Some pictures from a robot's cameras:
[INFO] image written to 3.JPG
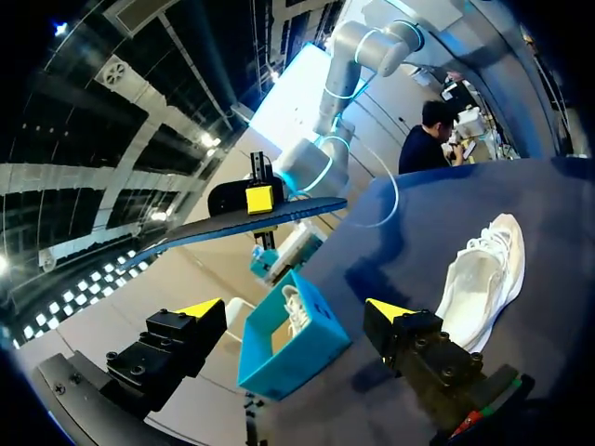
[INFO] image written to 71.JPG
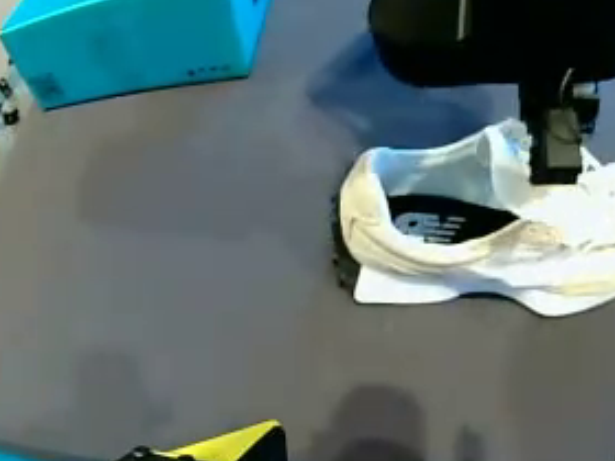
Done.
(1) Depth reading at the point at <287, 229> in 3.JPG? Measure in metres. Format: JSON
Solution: {"answer_m": 2.36}
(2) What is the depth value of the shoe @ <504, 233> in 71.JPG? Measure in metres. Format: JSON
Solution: {"answer_m": 0.27}
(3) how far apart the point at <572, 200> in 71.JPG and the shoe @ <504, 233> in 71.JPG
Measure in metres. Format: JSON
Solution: {"answer_m": 0.06}
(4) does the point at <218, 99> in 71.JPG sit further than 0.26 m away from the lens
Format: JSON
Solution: {"answer": true}
